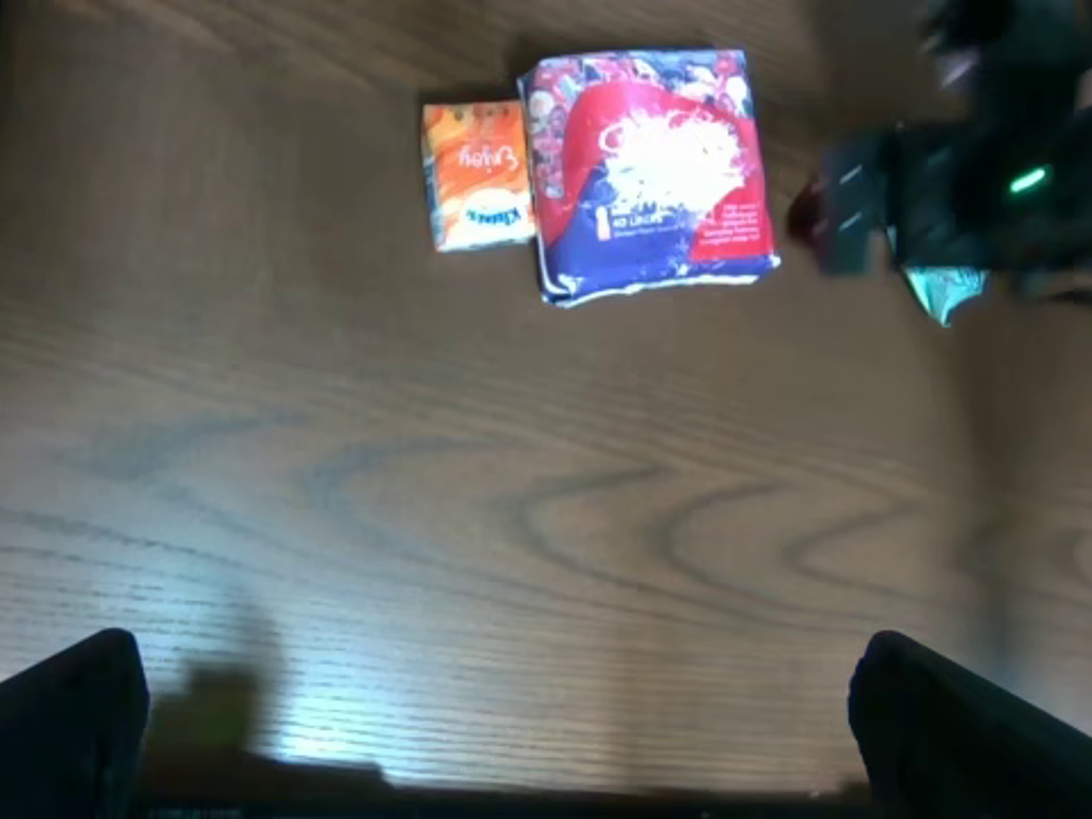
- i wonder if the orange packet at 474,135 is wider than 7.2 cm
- nope
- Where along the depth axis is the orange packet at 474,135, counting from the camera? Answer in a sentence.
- The orange packet at 474,135 has a depth from the camera of 38.9 cm.
